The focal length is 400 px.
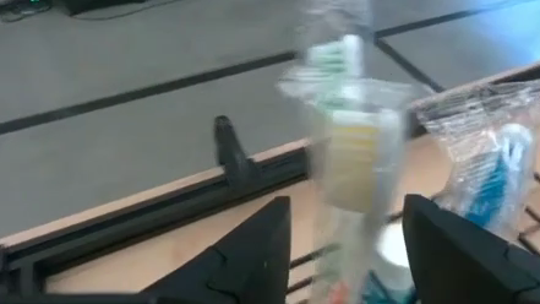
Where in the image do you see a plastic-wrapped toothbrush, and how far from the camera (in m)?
(338,125), 0.100 m

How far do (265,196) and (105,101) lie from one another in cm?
173.7

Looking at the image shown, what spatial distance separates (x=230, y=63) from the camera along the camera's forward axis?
6.796 ft

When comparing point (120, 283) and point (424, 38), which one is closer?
point (120, 283)

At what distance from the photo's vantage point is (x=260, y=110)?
1.79 meters

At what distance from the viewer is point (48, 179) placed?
1.54m

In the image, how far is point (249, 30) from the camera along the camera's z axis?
2.32m

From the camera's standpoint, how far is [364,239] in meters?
0.12

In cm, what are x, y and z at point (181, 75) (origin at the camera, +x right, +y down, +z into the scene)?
(-42.8, -37.9, 200.7)

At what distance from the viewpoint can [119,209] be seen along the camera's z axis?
0.970 ft

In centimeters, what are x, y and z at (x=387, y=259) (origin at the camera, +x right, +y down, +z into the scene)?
(5.0, 4.5, 16.3)

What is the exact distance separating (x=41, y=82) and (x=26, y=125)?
0.32 m

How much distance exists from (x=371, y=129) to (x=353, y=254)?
4.3cm

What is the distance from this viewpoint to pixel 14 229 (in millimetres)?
1387

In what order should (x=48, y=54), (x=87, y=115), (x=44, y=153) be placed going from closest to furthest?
1. (x=44, y=153)
2. (x=87, y=115)
3. (x=48, y=54)

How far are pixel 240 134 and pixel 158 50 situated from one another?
82.4cm

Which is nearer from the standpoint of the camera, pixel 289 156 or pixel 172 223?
pixel 172 223

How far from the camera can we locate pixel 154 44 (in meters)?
2.22
